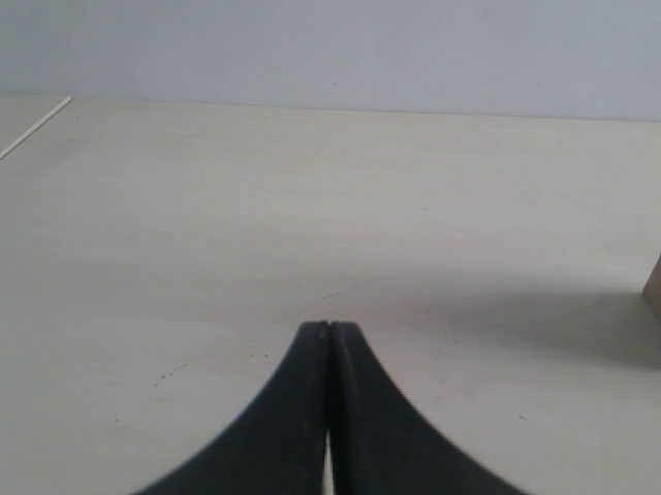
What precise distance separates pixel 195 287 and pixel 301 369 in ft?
1.021

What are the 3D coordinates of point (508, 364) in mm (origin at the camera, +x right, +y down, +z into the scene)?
(117, 91, 334)

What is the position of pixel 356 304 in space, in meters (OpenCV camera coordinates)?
(0.021, 0.059, 0.375)

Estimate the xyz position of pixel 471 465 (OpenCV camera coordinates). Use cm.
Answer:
(1.8, 3.1, 6.6)

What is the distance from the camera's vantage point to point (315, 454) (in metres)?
0.068

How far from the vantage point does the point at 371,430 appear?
7.4 centimetres

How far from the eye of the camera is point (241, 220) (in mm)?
459

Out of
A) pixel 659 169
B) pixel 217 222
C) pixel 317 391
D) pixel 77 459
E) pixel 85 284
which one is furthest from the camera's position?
pixel 659 169

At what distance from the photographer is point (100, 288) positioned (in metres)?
0.386

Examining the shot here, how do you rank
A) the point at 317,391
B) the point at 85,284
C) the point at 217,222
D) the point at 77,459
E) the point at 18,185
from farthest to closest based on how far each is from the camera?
the point at 18,185 > the point at 217,222 > the point at 85,284 > the point at 77,459 > the point at 317,391

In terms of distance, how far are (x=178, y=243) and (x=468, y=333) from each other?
0.801 ft

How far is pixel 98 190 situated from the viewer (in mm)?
497

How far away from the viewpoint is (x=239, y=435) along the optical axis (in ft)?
0.234

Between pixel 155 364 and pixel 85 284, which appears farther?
pixel 85 284

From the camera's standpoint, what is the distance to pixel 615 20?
58.7 centimetres

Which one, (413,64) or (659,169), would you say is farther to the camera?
(413,64)

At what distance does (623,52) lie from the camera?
60.7 cm

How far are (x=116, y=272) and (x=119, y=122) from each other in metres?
0.289

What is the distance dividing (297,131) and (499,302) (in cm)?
33.3

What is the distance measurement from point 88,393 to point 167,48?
0.465m

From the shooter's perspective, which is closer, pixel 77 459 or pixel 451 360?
pixel 77 459

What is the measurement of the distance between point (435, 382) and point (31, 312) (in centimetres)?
28.3

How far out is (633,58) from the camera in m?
0.610
